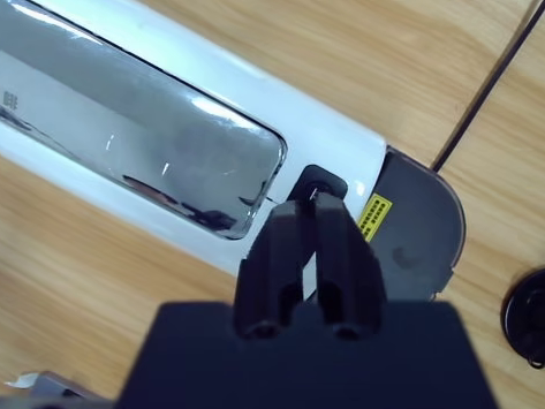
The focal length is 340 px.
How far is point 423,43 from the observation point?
1.116ft

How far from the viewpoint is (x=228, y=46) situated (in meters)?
0.361

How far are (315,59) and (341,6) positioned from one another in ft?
0.188

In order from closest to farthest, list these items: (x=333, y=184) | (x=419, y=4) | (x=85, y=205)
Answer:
(x=333, y=184) → (x=419, y=4) → (x=85, y=205)

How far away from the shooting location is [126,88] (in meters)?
0.148

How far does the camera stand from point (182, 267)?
0.384 metres

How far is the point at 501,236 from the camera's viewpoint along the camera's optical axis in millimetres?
346

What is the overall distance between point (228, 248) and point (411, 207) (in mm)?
107

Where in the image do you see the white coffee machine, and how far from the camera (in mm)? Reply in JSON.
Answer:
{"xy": [159, 125], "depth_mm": 146}

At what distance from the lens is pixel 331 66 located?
0.352 meters

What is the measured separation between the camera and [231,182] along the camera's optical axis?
0.473ft

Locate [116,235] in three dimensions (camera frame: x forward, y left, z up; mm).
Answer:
(388, 168, -34)

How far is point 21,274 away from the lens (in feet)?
1.320

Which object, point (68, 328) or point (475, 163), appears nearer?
point (475, 163)

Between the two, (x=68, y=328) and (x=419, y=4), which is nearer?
(x=419, y=4)

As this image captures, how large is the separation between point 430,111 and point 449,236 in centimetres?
20.2

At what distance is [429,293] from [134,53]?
0.632 ft

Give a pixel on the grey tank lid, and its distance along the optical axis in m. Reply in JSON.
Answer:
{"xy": [417, 241], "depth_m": 0.190}

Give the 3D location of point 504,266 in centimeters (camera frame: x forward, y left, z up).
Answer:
(34.8, -25.2, -6.8)
